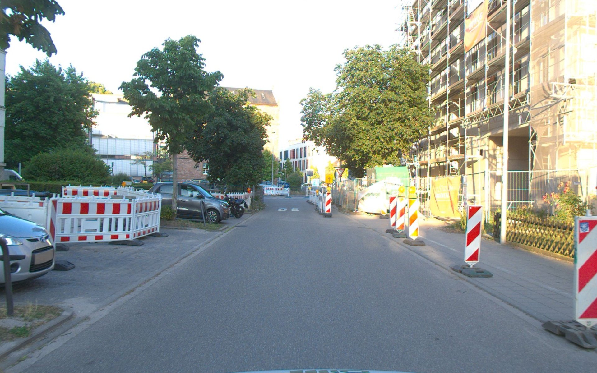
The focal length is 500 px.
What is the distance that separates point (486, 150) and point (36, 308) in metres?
25.1

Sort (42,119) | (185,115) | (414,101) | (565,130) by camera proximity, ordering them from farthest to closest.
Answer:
(42,119) → (414,101) → (185,115) → (565,130)

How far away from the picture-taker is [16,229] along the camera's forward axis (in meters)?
6.95

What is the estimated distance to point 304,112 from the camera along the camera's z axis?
33.9 m

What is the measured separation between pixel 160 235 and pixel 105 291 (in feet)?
24.2

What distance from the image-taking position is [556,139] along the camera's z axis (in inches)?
694

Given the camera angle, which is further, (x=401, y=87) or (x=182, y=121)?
(x=401, y=87)

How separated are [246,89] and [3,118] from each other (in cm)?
1436

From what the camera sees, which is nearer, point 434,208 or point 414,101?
point 434,208

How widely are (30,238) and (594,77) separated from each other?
688 inches

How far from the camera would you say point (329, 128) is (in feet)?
104

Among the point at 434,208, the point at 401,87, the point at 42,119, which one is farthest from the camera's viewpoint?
the point at 42,119

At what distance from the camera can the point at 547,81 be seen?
1823 centimetres

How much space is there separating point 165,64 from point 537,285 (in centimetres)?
1394

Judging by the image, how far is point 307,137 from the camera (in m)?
34.2

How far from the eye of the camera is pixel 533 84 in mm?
19270

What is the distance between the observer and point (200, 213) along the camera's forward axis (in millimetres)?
20156

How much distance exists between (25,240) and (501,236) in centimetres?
1249

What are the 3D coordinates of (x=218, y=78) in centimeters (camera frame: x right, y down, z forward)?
(-303, -357, 1791)

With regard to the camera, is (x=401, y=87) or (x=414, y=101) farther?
(x=414, y=101)

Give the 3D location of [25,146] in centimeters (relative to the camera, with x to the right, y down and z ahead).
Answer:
(-2251, -288, 4071)

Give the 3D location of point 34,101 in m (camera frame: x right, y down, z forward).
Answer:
(-21.90, -6.34, 40.94)

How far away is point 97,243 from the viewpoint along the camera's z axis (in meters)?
12.5
